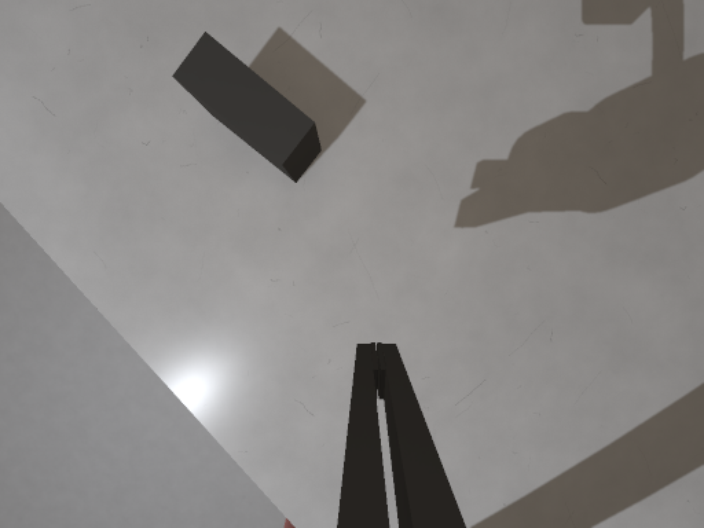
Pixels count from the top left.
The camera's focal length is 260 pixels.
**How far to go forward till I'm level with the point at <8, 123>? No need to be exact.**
15cm

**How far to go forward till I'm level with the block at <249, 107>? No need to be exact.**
10cm

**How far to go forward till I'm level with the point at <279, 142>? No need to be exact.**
9cm

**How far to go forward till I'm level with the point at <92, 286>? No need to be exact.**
10cm

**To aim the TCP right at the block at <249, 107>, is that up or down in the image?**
up

